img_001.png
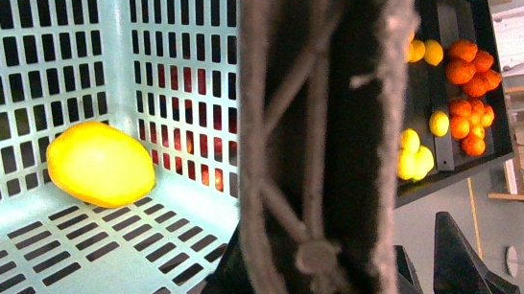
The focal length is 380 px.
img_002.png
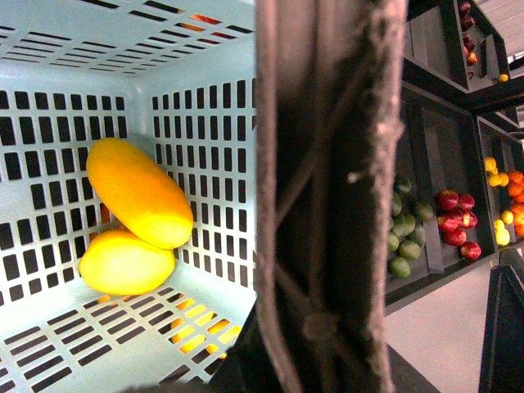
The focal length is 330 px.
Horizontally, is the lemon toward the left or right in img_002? Left.
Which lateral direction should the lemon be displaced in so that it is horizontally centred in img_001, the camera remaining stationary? Right.
